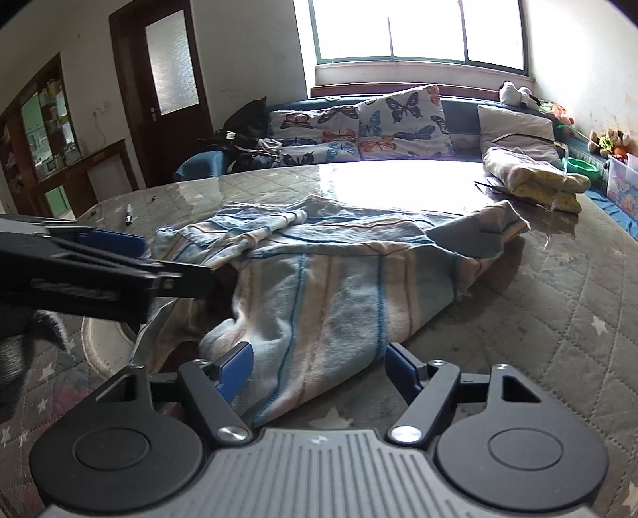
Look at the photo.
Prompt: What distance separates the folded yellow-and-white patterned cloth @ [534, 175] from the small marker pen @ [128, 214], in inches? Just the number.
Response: 29.1

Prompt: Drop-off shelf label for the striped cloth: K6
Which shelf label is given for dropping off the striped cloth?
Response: The striped cloth should go to the shelf labelled K6.

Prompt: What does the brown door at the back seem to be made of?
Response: Wood with a glass panel.

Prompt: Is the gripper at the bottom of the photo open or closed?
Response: It is open.

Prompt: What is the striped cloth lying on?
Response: The striped cloth is lying on a grey quilted cover with stars on it.

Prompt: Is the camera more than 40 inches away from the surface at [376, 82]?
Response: yes

